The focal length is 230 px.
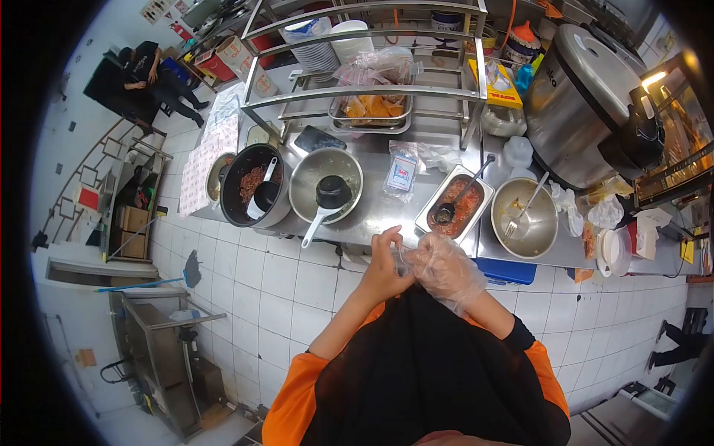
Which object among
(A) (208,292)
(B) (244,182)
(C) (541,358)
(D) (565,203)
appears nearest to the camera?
(C) (541,358)

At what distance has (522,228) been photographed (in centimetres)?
51.6

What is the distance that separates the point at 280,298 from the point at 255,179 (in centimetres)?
116.8

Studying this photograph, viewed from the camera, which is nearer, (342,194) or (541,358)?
(541,358)

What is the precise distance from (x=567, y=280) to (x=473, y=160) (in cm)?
126.4

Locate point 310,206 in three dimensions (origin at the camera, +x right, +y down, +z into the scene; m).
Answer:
(-0.189, -0.042, 0.607)

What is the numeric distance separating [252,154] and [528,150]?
0.85 m

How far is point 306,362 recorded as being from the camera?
33.1 centimetres

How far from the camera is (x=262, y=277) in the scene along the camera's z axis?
1517mm

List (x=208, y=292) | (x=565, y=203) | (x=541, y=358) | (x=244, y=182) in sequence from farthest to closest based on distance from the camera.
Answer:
(x=208, y=292) > (x=244, y=182) > (x=565, y=203) > (x=541, y=358)

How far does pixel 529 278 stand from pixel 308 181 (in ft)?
3.09

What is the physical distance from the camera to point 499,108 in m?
0.55

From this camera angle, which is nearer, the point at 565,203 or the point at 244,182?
the point at 565,203

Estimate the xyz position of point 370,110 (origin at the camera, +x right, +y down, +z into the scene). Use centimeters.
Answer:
(-2.1, -25.9, 48.7)

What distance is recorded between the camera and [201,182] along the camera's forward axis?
0.71 metres

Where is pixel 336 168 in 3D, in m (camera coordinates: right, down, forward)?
(-0.117, -0.142, 0.601)

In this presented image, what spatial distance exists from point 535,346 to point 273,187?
2.446 ft

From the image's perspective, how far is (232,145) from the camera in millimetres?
705

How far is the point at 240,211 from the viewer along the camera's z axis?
23.47 inches

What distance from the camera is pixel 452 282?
330mm

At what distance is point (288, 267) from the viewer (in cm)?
150.0

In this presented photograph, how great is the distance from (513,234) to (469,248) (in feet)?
0.41
